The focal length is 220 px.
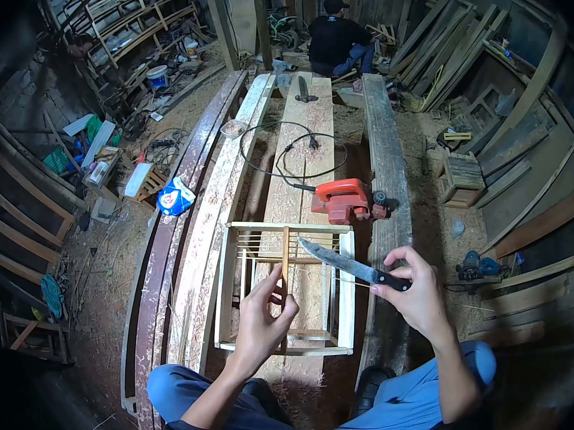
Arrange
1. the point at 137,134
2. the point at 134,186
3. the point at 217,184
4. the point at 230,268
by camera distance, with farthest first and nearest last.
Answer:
the point at 137,134 > the point at 134,186 > the point at 217,184 > the point at 230,268

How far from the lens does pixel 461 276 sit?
102.0 cm

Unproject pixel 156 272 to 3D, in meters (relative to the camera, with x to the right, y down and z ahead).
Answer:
(-0.484, 0.213, 0.695)

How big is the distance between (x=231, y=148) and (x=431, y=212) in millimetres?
1294

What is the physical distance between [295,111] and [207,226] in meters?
0.68

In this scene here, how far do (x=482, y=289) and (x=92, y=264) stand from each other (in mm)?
3143

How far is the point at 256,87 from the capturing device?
1.13 meters

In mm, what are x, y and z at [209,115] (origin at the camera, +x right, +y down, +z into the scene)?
(-415, -532, 1042)

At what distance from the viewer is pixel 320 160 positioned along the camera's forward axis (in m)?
0.86

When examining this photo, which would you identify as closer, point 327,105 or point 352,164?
point 327,105

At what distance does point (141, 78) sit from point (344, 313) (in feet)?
11.94

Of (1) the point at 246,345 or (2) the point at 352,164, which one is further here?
(2) the point at 352,164

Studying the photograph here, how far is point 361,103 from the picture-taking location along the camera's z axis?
3.816 feet

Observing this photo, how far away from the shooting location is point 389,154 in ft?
2.75

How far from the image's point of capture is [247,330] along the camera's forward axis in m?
0.27

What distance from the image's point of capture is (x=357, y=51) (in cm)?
154.1

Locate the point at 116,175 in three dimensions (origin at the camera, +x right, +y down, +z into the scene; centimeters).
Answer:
(-175.9, -41.4, 174.6)

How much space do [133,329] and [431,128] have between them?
2440mm

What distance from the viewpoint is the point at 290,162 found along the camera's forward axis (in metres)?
0.85

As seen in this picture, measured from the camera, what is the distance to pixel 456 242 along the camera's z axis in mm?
1151

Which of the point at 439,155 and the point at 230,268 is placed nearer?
the point at 230,268

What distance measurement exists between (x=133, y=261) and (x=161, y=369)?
140.4 cm

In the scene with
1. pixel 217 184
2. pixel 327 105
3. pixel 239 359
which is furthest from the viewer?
pixel 327 105
